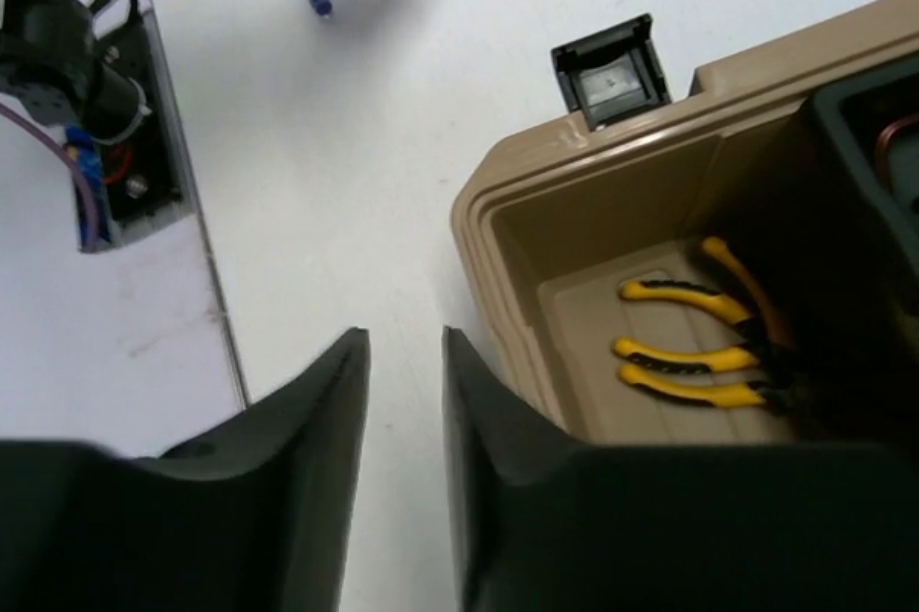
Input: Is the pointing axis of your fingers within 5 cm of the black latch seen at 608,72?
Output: nope
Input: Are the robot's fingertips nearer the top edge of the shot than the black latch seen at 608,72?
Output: Nope.
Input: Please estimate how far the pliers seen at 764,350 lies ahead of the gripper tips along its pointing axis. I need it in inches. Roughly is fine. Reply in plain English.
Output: In the gripper's forward direction, the gap from the tips to the pliers seen at 764,350 measures 4 in.
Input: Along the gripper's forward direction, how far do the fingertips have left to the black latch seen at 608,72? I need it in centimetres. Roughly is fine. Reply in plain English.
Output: The gripper's remaining advance to be level with the black latch seen at 608,72 is 19 cm.
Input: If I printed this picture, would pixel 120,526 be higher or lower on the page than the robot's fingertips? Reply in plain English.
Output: In the picture, pixel 120,526 appears lower than the robot's fingertips.
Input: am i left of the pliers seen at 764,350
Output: yep
